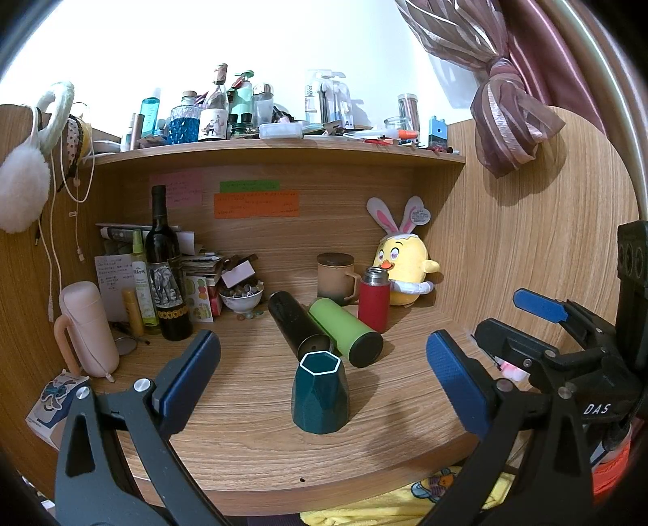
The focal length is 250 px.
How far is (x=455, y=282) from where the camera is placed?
1.681 feet

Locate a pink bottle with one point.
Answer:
[87, 328]

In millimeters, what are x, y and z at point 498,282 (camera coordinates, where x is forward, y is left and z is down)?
(383, -332, 38)

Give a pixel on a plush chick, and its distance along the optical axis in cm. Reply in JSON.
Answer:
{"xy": [402, 263], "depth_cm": 55.2}

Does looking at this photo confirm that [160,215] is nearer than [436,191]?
Yes

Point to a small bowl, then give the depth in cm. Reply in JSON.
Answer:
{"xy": [242, 302], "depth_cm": 52.3}

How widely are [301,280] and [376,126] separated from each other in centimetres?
48.2

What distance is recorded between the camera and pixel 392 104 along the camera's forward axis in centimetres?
60.4

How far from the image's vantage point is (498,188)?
1.191 feet

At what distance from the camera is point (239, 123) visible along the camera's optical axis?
1.281 feet

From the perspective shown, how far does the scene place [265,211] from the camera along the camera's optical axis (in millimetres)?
591

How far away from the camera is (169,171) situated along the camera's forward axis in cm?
49.2

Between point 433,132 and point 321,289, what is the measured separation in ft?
1.52

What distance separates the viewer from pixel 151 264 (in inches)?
14.46

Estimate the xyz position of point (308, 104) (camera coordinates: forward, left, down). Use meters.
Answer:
(0.503, 0.034, -0.375)

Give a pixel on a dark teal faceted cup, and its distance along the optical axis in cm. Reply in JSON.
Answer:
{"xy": [319, 397], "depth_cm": 23.8}

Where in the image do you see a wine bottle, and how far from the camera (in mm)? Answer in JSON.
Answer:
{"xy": [166, 275], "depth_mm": 380}

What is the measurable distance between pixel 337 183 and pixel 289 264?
246 millimetres

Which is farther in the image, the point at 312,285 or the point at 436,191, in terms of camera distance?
the point at 312,285

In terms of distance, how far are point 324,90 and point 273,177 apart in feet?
0.83

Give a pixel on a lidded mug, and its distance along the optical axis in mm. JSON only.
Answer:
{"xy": [335, 278], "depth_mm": 578}

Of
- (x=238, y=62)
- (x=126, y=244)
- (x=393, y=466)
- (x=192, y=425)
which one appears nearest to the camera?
(x=393, y=466)

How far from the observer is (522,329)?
320 millimetres
